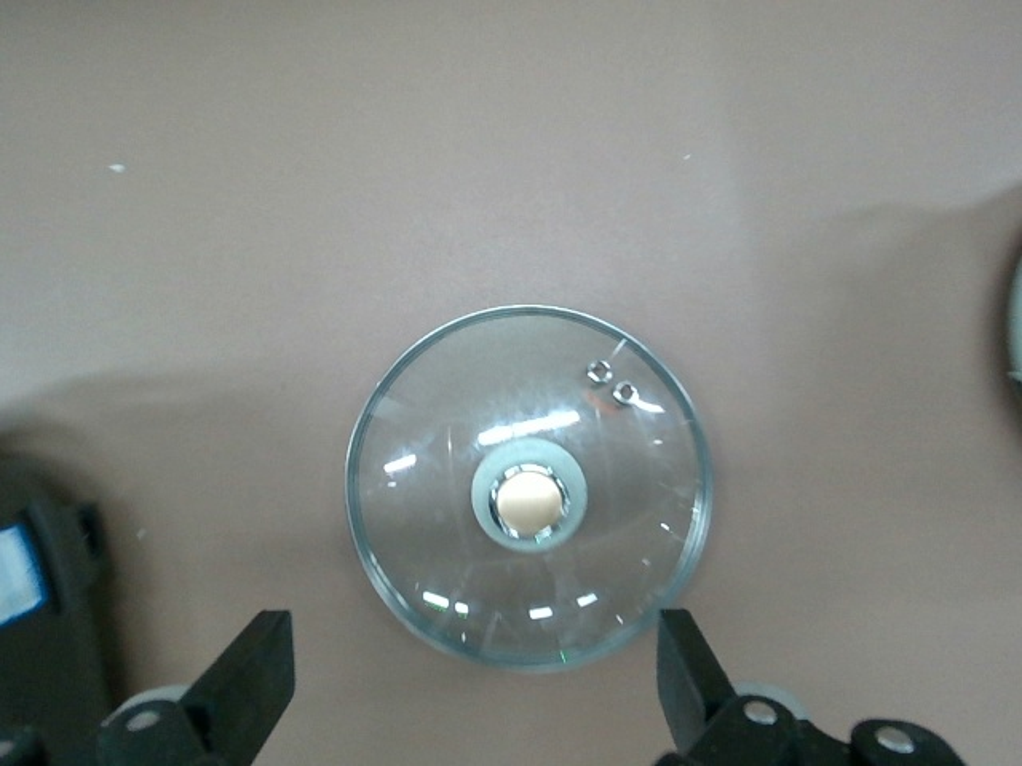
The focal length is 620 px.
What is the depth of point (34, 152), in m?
0.41
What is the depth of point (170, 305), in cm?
41.2
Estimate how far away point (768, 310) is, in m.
0.41
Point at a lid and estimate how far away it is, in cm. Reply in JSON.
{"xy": [529, 485], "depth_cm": 37.4}
